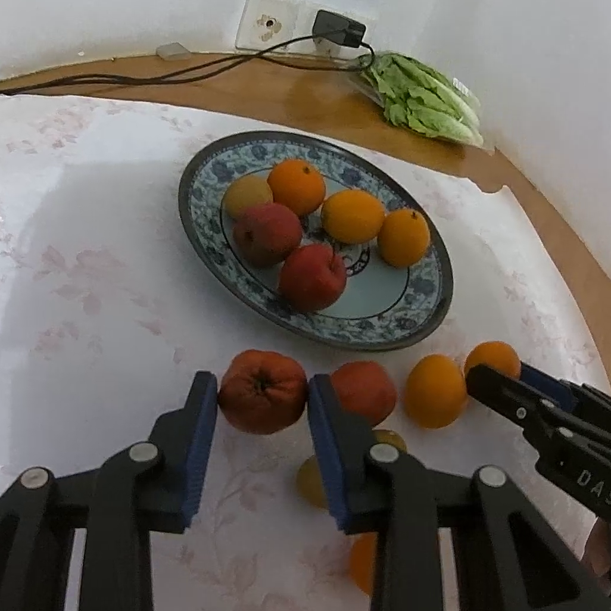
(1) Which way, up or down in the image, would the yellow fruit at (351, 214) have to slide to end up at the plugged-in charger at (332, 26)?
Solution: up
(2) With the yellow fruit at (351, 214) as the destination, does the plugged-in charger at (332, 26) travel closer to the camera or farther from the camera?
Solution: closer
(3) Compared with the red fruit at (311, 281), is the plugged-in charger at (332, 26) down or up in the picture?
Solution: up
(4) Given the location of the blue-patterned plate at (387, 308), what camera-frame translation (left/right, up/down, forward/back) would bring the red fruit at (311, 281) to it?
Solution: 48 millimetres right, 14 millimetres down, 33 millimetres forward
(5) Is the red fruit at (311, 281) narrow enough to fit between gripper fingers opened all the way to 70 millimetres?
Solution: yes
